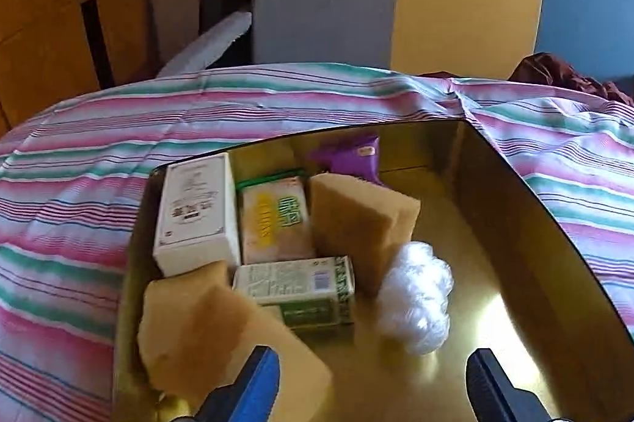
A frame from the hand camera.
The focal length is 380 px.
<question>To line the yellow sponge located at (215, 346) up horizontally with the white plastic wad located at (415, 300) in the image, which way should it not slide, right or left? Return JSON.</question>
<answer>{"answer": "left"}</answer>
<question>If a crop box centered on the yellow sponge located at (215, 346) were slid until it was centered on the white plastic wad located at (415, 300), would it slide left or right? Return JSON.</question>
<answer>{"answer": "right"}</answer>
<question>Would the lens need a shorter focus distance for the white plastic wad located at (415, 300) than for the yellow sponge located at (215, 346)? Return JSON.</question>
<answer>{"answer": "no"}</answer>
